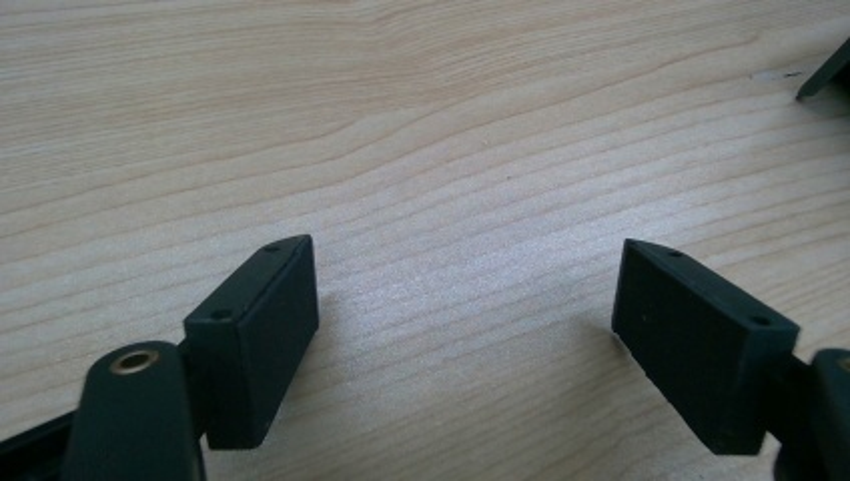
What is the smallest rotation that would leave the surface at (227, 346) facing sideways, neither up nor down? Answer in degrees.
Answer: Around 47 degrees
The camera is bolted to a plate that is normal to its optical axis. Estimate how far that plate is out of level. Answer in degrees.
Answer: Around 28 degrees
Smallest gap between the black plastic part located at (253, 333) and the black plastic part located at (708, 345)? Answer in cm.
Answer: Around 7cm
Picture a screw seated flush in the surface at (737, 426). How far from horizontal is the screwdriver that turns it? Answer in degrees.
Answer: Around 43 degrees
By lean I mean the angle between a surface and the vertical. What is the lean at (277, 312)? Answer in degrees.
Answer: Around 6 degrees
